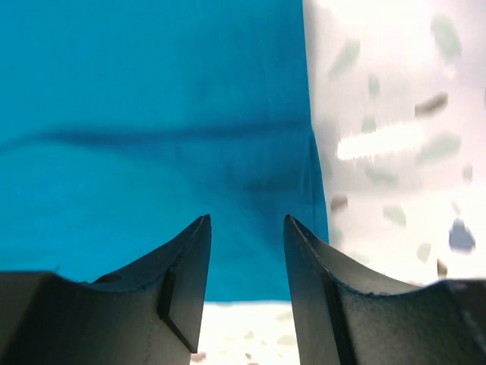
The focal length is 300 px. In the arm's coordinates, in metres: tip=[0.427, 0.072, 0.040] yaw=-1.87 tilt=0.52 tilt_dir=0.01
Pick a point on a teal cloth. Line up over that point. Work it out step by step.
Teal cloth: pixel (154, 115)
Spot straight below the gripper: (254, 201)
Offset right in the image ≈ -0.054 m
Offset up in the image ≈ 0.048 m
Image right, in the arm's axes = (cos(yaw), sin(yaw)) = (cos(-1.87), sin(-1.87)) = (-0.295, -0.956)
Image up, in the arm's axes = (-sin(yaw), cos(yaw)) = (0.956, -0.295)
Move = offset right * image right + offset up * image up = -0.054 * (-0.295, -0.956) + 0.048 * (0.956, -0.295) = (0.062, 0.037) m
Goal = tip + move = (0.427, 0.072) + (0.062, 0.037) = (0.489, 0.109) m
Distance to move = sqrt(0.062^2 + 0.037^2) = 0.072 m
Lined up already (within 0.02 m)? 0.072 >= 0.02, so no
